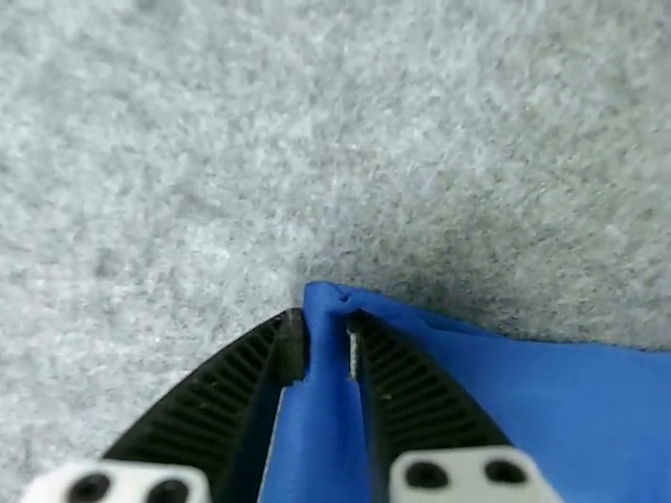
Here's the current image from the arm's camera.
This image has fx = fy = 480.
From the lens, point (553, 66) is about one hundred two millimetres away.
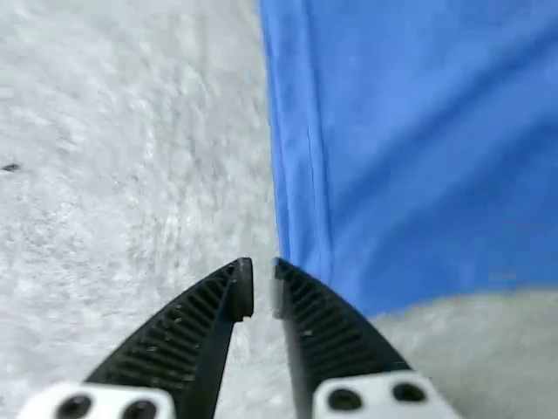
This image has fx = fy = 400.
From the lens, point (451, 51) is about one hundred sixty-eight millimetres away.
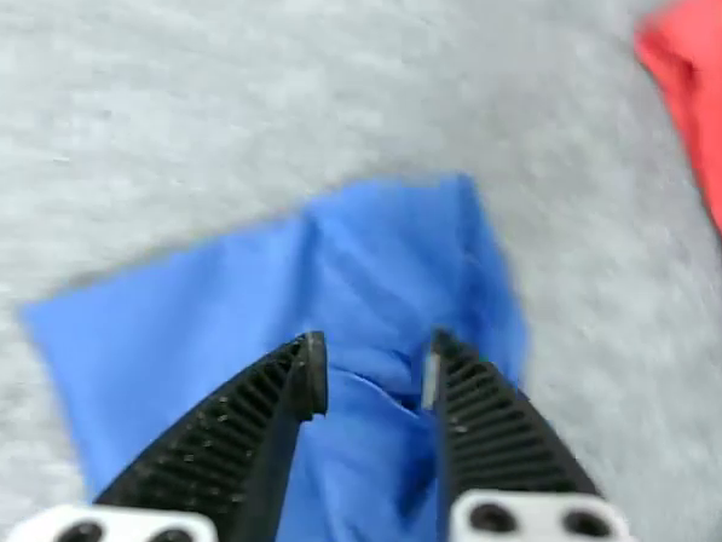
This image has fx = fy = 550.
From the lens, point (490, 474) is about eighty-five millimetres away.
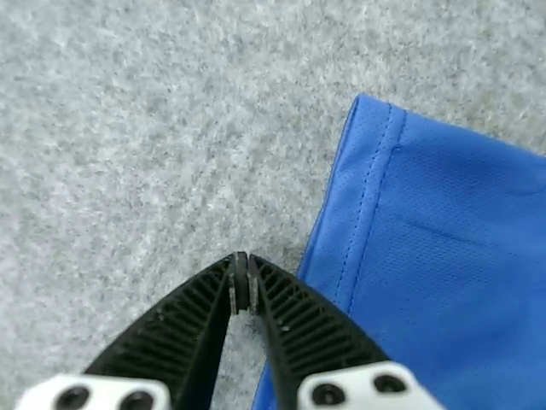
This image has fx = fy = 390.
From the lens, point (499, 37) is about one hundred fifty-one millimetres away.
